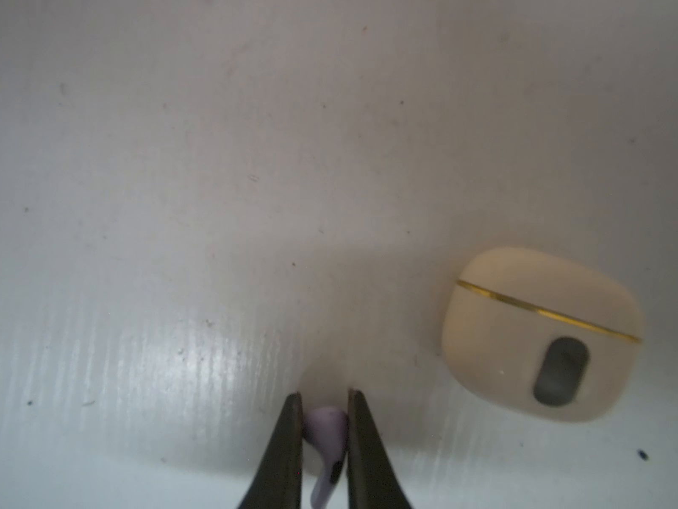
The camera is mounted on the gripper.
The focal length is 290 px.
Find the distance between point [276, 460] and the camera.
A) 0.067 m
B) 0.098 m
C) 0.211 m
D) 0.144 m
A
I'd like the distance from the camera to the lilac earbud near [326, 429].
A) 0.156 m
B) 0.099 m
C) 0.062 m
B
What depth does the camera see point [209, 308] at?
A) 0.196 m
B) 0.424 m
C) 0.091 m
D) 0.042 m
C
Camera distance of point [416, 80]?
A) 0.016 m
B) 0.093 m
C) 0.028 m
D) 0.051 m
B
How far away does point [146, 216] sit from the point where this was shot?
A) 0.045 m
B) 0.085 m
B
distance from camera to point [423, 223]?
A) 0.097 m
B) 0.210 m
A
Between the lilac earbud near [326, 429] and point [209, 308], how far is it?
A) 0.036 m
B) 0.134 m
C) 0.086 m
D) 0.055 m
D
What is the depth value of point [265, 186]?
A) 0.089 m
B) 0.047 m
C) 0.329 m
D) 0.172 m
A
